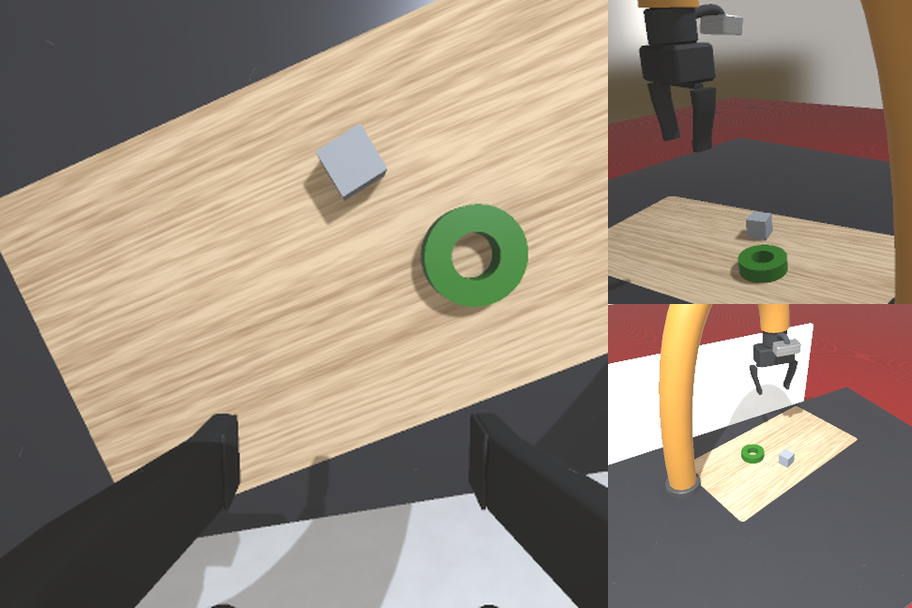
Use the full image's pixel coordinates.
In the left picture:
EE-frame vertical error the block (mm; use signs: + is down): -110
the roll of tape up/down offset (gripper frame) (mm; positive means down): -43
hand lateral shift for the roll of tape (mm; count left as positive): -96
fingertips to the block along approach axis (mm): 147
